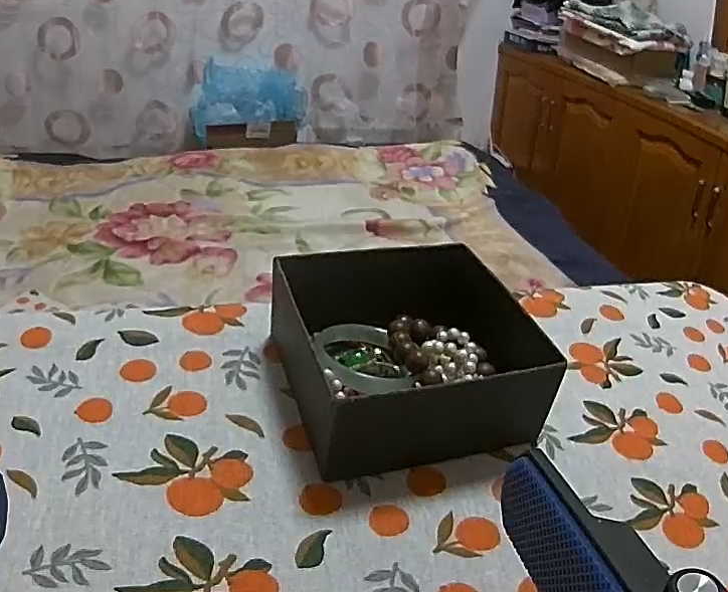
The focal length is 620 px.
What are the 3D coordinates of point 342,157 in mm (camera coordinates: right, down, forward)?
(-48, -338, 1491)

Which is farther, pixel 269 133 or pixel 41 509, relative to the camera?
pixel 269 133

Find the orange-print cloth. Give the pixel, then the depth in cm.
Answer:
(215, 557), 25.0 cm

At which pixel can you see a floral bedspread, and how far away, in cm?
(196,227), 115.3 cm

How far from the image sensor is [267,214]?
123.0 centimetres

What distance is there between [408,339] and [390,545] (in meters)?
0.129

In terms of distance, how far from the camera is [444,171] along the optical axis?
1500mm

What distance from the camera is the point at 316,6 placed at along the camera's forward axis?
1987 millimetres

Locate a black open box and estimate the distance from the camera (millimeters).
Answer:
(443, 412), 290 millimeters

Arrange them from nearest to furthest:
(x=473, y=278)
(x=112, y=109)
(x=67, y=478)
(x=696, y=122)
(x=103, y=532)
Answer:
1. (x=103, y=532)
2. (x=67, y=478)
3. (x=473, y=278)
4. (x=696, y=122)
5. (x=112, y=109)

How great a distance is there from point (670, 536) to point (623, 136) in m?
1.655

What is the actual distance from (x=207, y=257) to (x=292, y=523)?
829mm

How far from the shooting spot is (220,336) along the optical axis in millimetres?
382

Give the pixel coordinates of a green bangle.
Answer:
(362, 353)

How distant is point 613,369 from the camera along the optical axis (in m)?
0.400

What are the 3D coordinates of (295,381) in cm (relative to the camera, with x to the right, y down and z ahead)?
(-3.8, 4.7, 34.0)

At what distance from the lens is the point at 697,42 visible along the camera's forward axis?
1.777 metres

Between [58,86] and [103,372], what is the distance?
1882 millimetres

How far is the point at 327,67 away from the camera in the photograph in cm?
209.5

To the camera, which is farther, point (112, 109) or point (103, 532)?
point (112, 109)

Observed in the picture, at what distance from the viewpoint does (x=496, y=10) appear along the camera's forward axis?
218.1 centimetres
